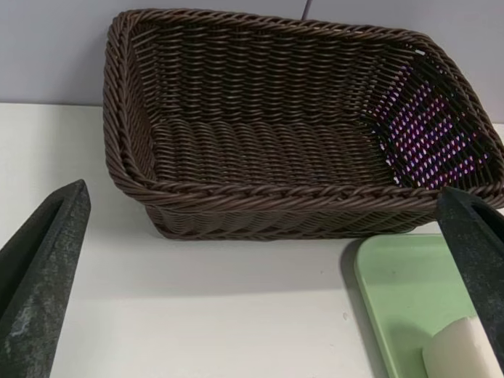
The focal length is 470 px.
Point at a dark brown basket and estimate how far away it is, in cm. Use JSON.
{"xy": [295, 129], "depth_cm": 46.6}
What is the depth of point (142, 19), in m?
0.377
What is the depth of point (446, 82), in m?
0.403
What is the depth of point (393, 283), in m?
0.383
